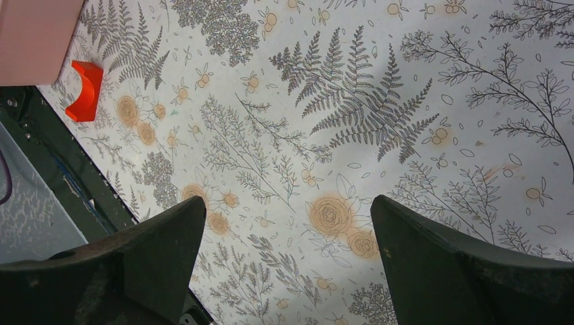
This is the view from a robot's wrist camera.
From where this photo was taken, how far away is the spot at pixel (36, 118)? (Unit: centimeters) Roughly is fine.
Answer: 46cm
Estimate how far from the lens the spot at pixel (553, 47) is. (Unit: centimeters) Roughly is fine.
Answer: 20cm
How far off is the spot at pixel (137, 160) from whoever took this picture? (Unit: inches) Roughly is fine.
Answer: 15in
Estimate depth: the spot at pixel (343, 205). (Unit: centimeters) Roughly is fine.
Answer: 28cm
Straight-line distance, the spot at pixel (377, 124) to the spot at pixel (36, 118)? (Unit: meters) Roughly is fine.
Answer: 0.52m
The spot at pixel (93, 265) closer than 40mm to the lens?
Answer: nope
